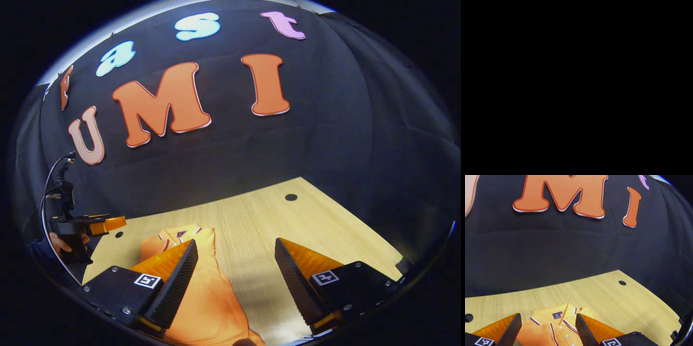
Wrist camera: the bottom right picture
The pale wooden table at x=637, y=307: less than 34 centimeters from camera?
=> No.
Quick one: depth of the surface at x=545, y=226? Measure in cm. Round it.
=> ~40 centimeters.
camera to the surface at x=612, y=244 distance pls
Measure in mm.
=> ~668 millimeters.
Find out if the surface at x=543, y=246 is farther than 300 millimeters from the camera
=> Yes.
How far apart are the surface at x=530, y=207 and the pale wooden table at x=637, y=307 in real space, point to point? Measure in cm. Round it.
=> ~68 centimeters.
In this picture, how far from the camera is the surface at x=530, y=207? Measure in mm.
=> ~332 millimeters.
